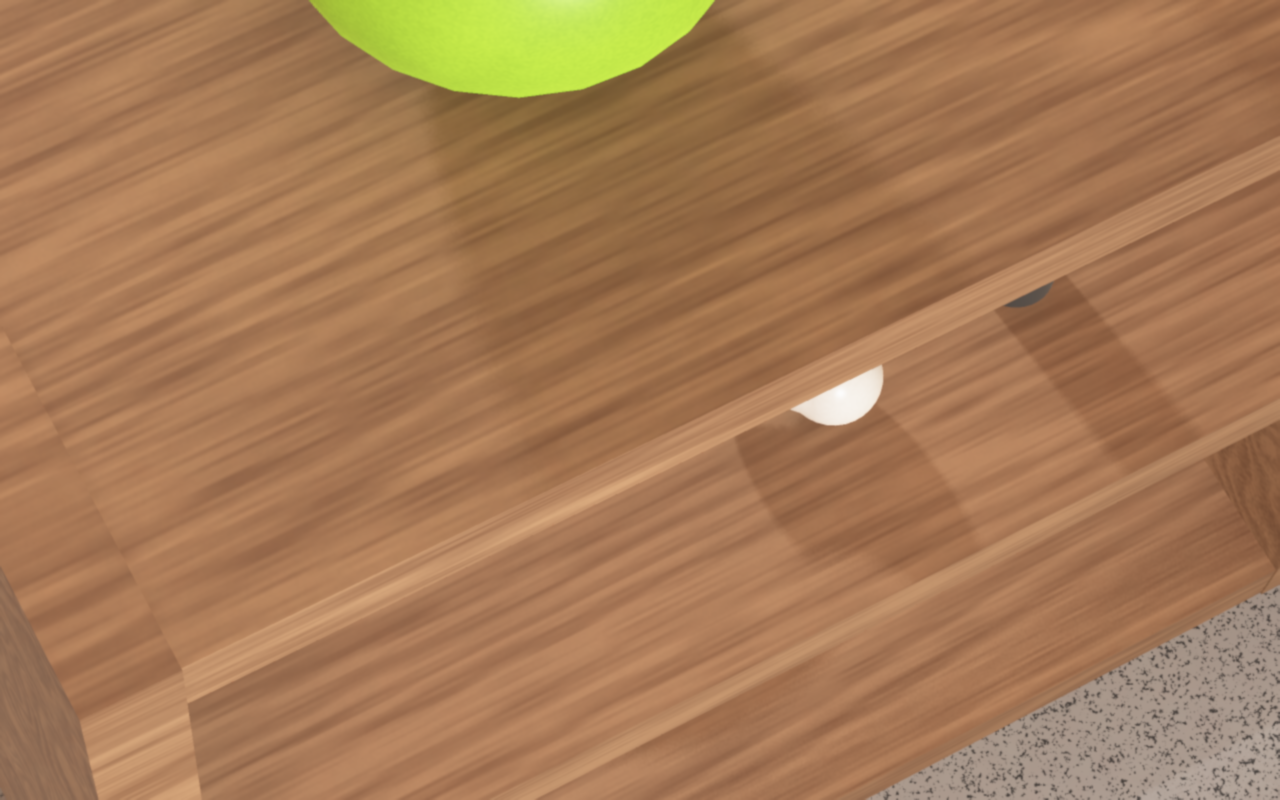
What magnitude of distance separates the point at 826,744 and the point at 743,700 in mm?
23

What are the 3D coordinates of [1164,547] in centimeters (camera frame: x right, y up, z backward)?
(13.0, -3.7, -86.6)

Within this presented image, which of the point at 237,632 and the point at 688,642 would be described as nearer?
the point at 237,632

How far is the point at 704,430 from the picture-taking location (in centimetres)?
54.1

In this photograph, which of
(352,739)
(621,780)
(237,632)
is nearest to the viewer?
(237,632)

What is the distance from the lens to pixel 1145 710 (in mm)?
867

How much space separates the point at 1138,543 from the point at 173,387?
0.391 m

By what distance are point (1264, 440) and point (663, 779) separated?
16.6 centimetres

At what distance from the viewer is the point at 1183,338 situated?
0.717 m

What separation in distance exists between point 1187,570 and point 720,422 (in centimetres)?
34.8

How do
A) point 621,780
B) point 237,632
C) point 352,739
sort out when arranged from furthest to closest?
point 621,780 > point 352,739 > point 237,632

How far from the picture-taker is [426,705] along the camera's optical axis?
67.4 cm

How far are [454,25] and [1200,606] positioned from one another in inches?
15.95

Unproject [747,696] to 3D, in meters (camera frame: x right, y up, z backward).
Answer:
(0.026, -0.072, -0.843)

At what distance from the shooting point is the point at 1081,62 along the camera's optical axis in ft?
1.848

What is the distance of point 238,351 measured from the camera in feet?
1.747

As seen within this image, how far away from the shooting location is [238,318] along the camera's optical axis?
53.5 cm

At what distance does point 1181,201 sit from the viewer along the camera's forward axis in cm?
56.4

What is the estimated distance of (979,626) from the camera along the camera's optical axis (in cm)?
85.5

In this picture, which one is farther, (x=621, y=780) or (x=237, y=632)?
(x=621, y=780)

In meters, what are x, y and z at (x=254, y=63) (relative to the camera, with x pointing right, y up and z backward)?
(-0.061, 0.053, -0.552)

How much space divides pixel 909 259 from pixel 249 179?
104 mm

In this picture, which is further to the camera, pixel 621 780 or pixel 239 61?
pixel 621 780
